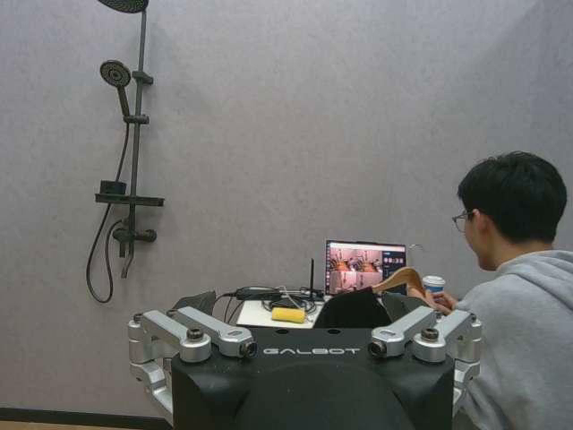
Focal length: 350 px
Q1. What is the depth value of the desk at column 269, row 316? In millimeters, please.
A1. 1225 mm

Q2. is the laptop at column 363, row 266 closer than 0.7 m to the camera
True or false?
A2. false

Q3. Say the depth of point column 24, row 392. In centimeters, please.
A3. 168 cm

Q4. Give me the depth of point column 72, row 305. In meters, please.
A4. 1.66 m

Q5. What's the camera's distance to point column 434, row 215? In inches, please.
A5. 64 in

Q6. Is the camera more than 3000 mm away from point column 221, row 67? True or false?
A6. false

